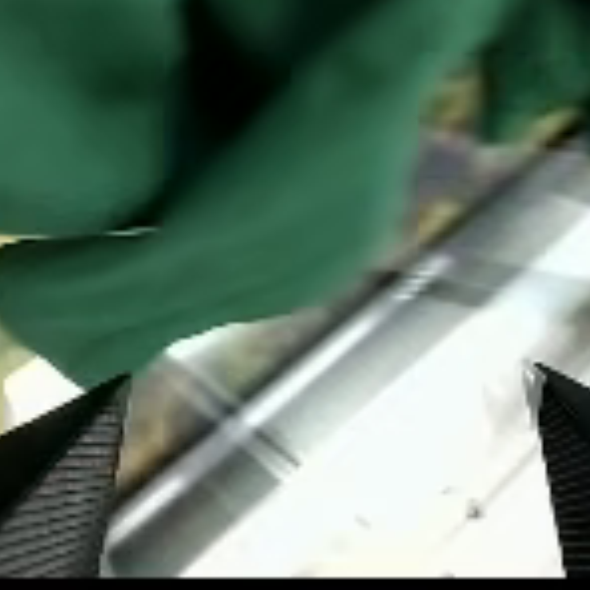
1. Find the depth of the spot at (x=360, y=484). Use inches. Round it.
approx. 15 inches
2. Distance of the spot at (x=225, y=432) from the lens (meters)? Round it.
approx. 0.34 meters
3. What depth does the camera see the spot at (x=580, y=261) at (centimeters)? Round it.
approx. 42 centimeters
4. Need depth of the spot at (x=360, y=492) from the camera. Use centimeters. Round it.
approx. 37 centimeters
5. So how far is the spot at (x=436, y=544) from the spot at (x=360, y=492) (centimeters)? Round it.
approx. 6 centimeters
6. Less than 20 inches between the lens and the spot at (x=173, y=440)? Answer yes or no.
yes
